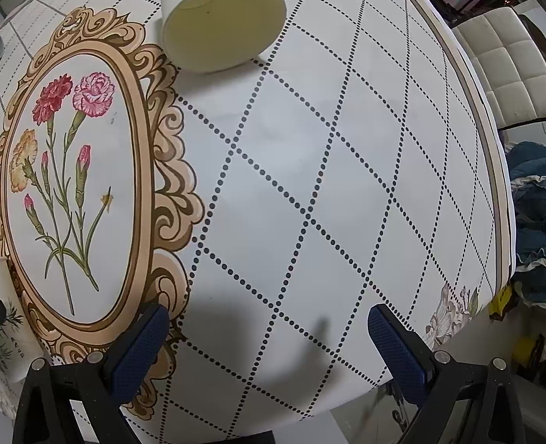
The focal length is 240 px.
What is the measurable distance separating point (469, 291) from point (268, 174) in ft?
0.789

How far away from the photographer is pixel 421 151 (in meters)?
0.166

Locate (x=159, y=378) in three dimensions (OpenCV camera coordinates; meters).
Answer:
(-0.083, 0.113, 0.131)

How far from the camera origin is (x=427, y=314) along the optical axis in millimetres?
170

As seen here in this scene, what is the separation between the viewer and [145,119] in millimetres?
129

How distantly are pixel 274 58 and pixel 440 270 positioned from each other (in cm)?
21.9

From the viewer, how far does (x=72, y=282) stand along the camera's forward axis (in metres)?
0.120

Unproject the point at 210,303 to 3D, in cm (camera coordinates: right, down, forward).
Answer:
(-3.9, 5.0, 13.8)

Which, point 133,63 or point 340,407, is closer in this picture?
point 133,63

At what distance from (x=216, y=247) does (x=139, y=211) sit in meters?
0.053

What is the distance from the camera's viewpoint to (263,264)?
14.4 centimetres

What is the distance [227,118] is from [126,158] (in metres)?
0.070

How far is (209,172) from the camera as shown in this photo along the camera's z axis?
13.7 centimetres

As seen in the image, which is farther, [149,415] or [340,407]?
[340,407]

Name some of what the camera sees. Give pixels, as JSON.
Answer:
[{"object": "white chair", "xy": [509, 67]}]

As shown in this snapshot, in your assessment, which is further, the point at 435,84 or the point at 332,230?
the point at 435,84

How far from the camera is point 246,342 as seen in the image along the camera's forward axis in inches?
5.61

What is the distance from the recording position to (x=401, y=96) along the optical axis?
162 mm
